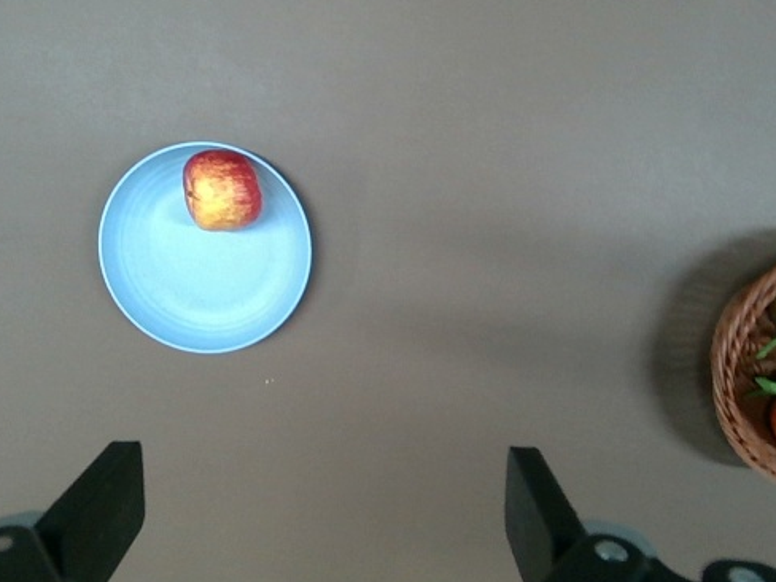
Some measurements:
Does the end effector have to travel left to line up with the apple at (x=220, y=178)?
Yes.

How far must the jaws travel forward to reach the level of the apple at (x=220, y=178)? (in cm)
36.7 centimetres.

